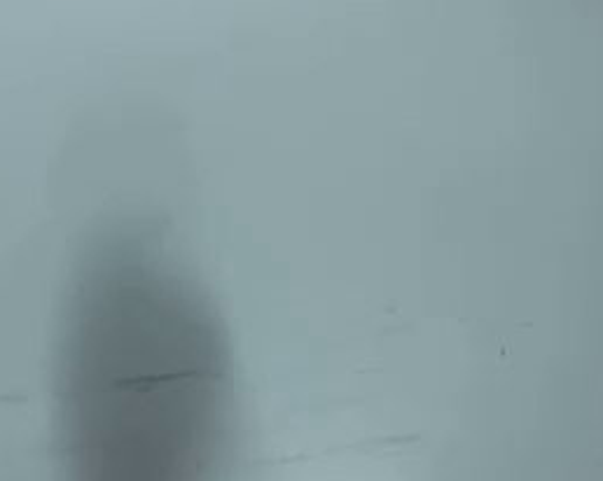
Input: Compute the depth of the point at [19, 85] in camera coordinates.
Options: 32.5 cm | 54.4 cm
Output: 54.4 cm
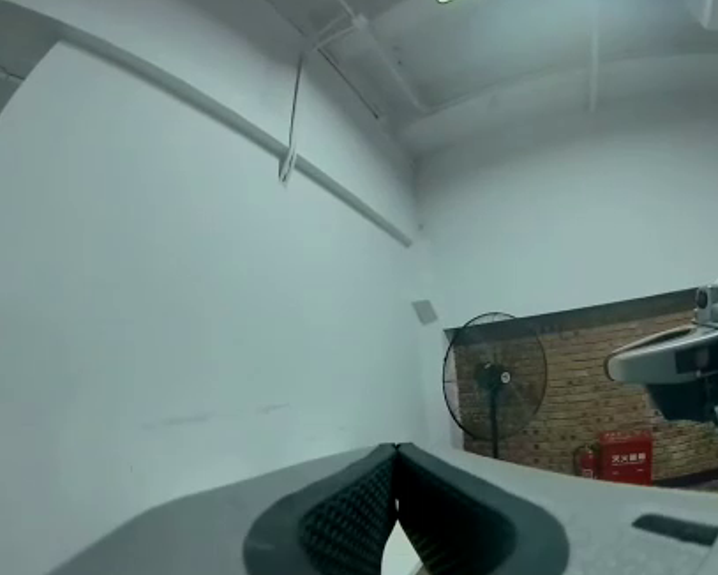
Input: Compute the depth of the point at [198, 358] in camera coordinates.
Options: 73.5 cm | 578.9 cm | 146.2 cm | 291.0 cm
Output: 73.5 cm
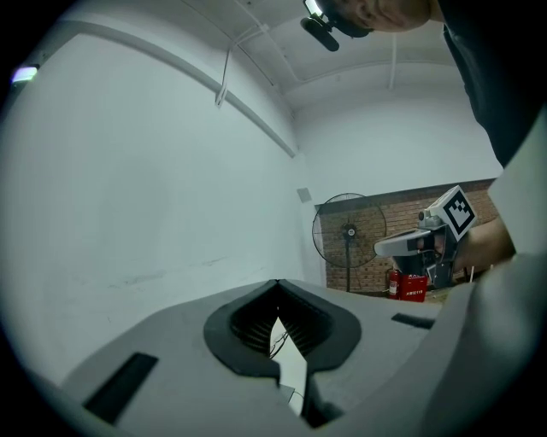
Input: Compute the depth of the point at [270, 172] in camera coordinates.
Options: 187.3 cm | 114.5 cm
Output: 114.5 cm
